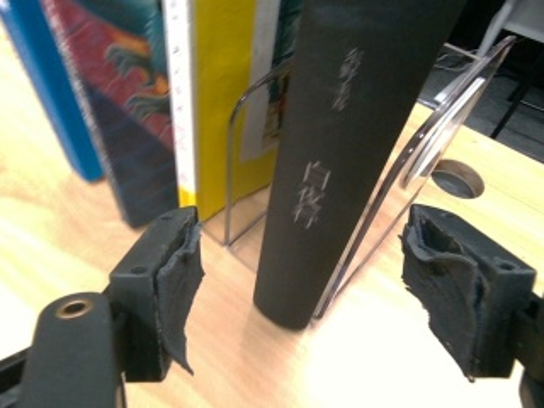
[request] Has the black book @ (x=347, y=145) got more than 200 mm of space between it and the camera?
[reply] Nope.
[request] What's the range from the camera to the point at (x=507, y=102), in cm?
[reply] Looks like 164 cm.
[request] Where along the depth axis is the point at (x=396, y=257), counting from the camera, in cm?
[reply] Its depth is about 27 cm.
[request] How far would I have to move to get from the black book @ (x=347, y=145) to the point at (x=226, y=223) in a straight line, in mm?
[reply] Best guess: 128 mm.
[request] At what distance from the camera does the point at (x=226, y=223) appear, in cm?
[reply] The depth is 24 cm.
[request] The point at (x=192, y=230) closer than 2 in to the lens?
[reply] Nope.
